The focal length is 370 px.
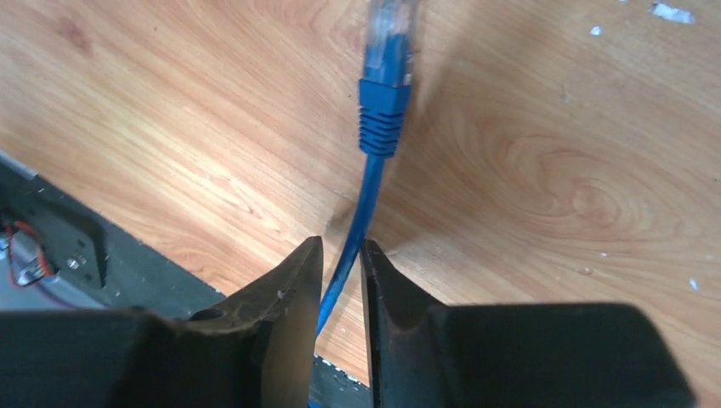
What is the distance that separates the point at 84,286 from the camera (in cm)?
28.1

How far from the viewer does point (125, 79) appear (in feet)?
0.497

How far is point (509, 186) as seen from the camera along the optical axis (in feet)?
0.372

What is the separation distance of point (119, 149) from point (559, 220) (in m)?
0.196

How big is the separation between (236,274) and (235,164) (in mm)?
75

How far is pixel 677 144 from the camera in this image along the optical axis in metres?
0.090

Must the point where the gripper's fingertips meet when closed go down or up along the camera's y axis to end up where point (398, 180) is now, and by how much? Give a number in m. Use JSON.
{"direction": "up", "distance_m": 0.025}

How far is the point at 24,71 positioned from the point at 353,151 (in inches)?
6.75

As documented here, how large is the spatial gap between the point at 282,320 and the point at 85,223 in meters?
0.219

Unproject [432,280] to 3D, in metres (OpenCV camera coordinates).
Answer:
(0.031, 0.032, 0.148)

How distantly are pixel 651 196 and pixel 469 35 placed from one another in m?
0.067

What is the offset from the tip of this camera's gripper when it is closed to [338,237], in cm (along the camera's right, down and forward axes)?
(-0.2, -0.3, 0.5)

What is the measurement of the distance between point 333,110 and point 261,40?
32 millimetres

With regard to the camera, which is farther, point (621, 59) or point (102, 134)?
point (102, 134)

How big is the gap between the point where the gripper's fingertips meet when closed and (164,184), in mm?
99

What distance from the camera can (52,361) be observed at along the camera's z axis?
31 mm

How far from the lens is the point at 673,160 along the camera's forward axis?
3.63 inches

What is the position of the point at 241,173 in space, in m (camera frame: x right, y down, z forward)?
(-0.049, -0.012, 0.156)

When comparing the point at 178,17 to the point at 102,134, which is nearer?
the point at 178,17

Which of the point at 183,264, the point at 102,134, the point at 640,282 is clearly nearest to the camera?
the point at 640,282

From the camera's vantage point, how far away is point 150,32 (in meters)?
0.133

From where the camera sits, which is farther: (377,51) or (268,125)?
(268,125)

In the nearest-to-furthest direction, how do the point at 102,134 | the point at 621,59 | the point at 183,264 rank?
the point at 621,59 → the point at 102,134 → the point at 183,264

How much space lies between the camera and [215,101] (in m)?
0.140

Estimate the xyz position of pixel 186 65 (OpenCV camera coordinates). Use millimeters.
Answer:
(-63, -51, 135)

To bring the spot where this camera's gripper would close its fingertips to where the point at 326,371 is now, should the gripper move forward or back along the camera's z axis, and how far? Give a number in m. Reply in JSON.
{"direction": "forward", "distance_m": 0.073}

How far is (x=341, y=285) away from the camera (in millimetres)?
167
